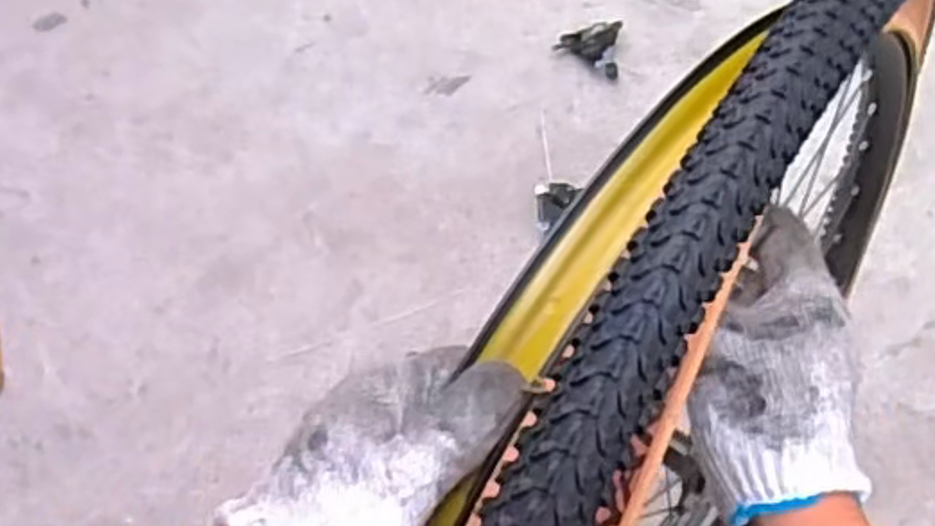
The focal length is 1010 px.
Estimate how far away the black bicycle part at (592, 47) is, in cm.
145.6
